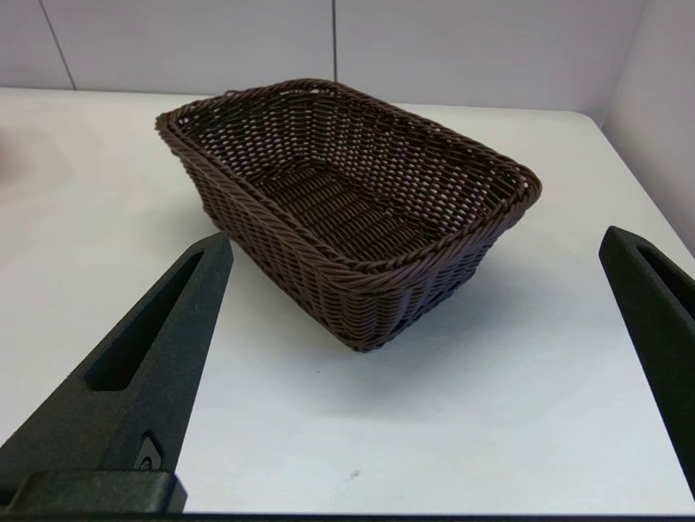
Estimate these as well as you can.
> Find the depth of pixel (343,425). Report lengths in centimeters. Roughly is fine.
28
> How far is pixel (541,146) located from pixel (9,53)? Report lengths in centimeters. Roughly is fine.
74
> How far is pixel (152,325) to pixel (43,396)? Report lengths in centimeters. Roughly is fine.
27
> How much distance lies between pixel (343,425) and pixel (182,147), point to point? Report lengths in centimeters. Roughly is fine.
23
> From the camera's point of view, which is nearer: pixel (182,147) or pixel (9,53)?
pixel (182,147)
